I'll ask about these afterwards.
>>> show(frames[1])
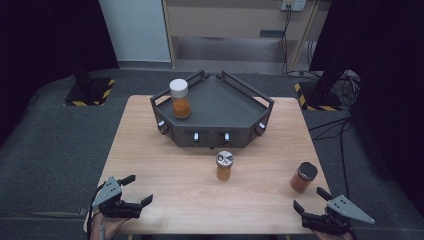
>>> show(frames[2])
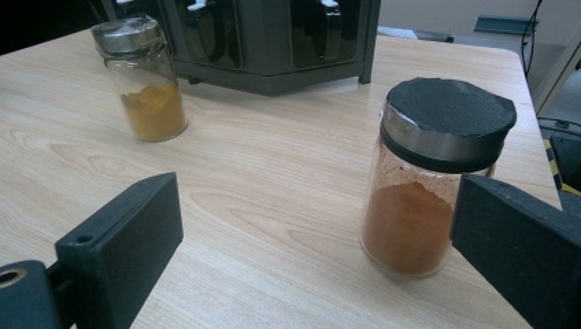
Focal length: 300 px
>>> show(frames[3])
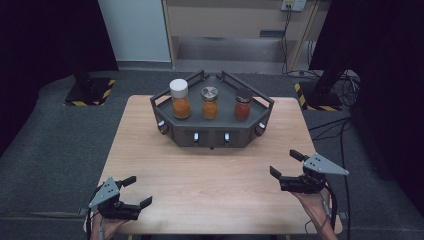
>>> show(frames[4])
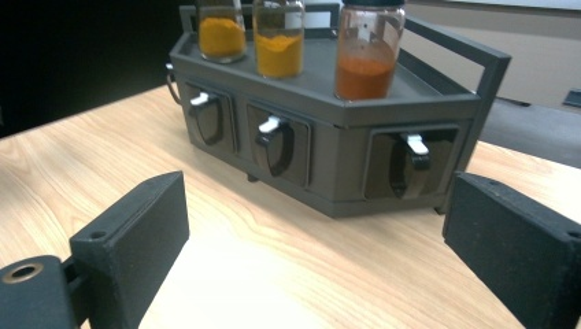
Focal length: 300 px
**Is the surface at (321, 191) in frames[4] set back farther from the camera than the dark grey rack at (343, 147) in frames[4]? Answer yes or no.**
Yes

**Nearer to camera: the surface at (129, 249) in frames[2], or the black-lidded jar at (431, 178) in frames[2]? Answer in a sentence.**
Between the surface at (129, 249) in frames[2] and the black-lidded jar at (431, 178) in frames[2], the one that comes first in depth is the surface at (129, 249) in frames[2].

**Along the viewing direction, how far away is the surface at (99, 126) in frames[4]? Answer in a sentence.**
Looking through the camera, the surface at (99, 126) in frames[4] is about 17.7 in away.

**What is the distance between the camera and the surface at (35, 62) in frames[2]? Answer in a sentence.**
Seen from the camera, the surface at (35, 62) in frames[2] lies at a depth of 22.0 in.

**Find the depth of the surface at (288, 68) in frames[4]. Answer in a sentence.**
Along the camera's viewing axis, the surface at (288, 68) in frames[4] is 13.5 in out.

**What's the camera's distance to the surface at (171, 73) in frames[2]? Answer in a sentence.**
Along the camera's viewing axis, the surface at (171, 73) in frames[2] is 12.8 in out.

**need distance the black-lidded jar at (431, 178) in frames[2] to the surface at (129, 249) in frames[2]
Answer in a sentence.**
A string stretched from the black-lidded jar at (431, 178) in frames[2] to the surface at (129, 249) in frames[2] would measure 5.4 in.

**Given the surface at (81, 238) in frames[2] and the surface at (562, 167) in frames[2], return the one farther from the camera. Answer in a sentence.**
From the camera's viewpoint, the farther of the surface at (81, 238) in frames[2] and the surface at (562, 167) in frames[2] is the surface at (562, 167) in frames[2].

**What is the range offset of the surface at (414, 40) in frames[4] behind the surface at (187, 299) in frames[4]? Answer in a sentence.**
Along the optical axis, the surface at (414, 40) in frames[4] lies beyond the surface at (187, 299) in frames[4] by 51.7 in.

